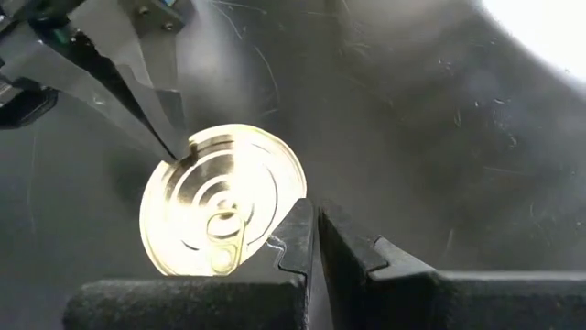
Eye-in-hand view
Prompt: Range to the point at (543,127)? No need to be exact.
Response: 0.19m

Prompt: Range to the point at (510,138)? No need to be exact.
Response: 0.19m

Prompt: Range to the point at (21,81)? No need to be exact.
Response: 0.14m

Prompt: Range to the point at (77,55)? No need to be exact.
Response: 0.14m

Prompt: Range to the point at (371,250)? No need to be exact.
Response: 0.07m

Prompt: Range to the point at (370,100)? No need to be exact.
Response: 0.22m

